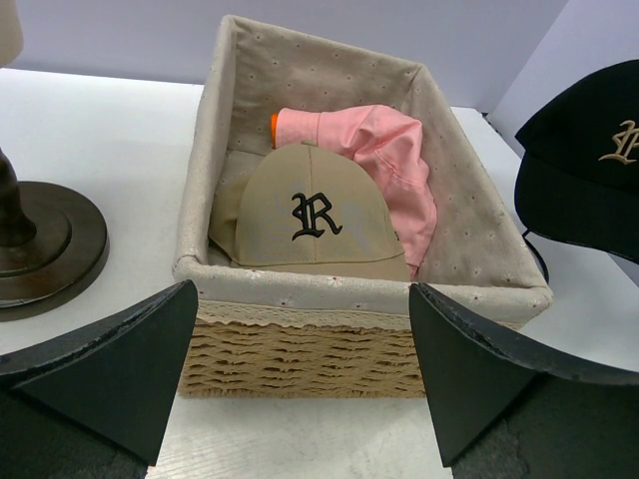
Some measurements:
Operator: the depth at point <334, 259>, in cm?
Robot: 33.6
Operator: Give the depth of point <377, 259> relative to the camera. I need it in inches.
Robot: 14.1
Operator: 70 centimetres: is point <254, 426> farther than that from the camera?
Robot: No.
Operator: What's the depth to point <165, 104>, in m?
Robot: 0.585
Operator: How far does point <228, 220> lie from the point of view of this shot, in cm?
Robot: 40.2
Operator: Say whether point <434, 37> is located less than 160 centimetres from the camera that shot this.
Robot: Yes.
